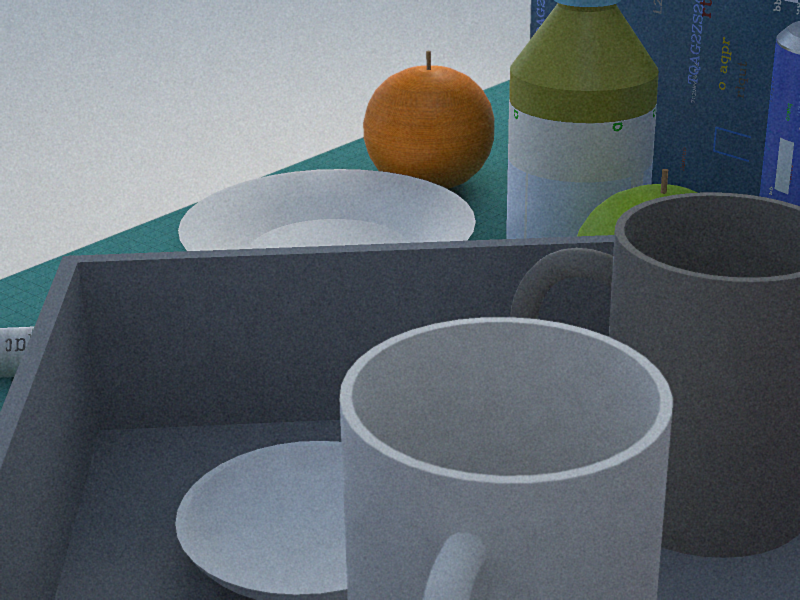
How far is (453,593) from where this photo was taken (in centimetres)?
30.1

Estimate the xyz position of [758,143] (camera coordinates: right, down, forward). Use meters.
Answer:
(0.171, -0.075, 0.650)

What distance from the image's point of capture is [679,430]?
43.7 cm

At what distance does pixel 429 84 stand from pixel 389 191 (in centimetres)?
6.2

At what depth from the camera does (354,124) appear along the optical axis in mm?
2807

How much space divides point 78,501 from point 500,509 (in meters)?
0.221

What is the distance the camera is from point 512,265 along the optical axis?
51.3 cm

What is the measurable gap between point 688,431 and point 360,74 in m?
2.755

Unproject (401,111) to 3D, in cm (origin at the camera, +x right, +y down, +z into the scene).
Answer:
(0.1, -10.0, 72.7)

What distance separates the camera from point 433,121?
723mm

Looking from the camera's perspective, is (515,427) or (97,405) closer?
(515,427)

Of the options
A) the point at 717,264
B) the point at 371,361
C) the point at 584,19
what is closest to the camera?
the point at 371,361

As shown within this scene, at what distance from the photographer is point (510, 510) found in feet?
1.032

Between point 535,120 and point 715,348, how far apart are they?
21.0 cm

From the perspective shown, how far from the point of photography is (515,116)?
0.617 metres

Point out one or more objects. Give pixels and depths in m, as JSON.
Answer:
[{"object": "bowl", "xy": [271, 523], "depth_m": 0.468}, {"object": "plate", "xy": [326, 212], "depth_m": 0.723}]

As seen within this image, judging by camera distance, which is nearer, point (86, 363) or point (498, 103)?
point (86, 363)

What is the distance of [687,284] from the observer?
0.416 metres
